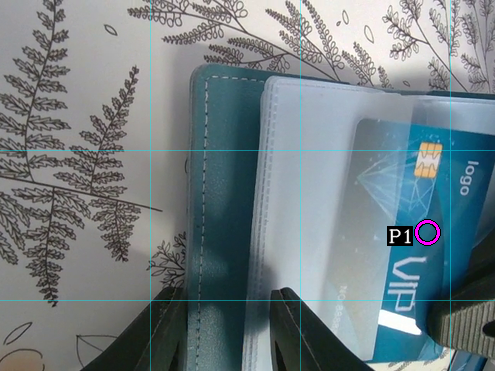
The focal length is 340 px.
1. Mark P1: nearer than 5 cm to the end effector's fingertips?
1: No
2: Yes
1
